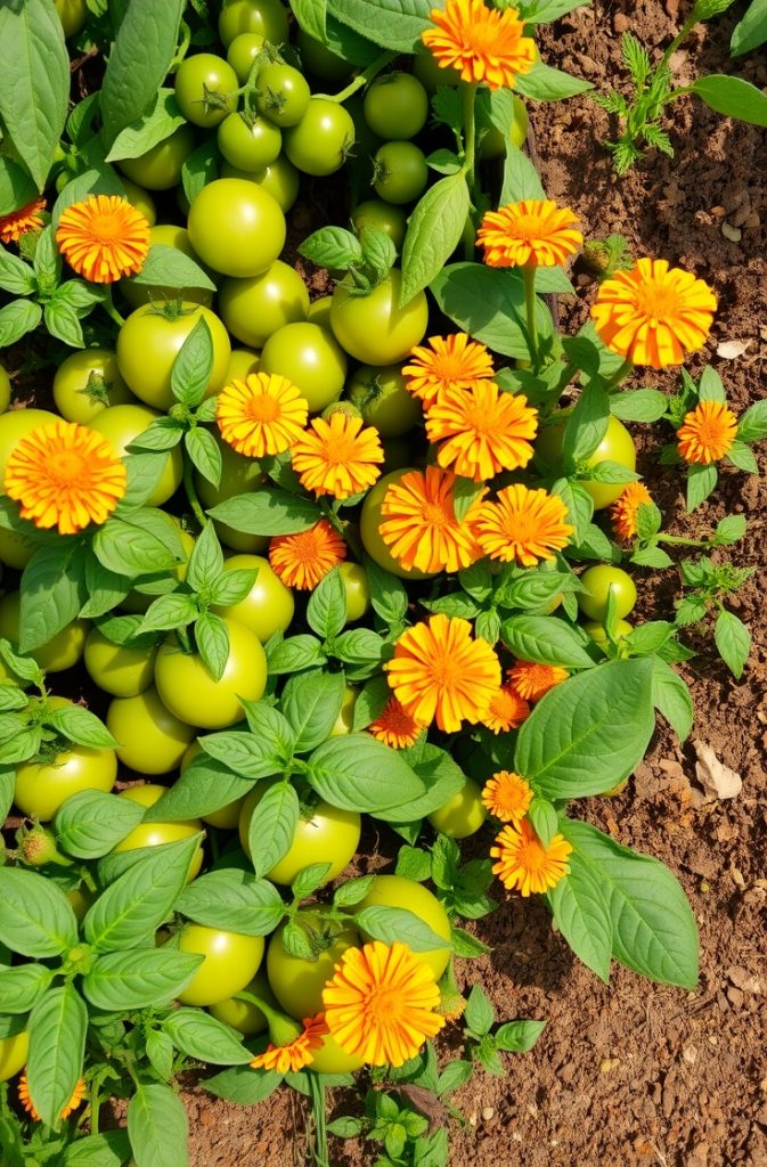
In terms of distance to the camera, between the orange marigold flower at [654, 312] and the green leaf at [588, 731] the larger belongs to the green leaf.
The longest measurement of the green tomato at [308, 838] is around 6.7 cm.
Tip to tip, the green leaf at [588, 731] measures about 9.2 cm.
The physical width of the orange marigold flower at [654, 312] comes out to 5.8 cm.
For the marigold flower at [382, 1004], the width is 6.2 cm.
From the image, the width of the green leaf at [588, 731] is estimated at 6.3 cm.
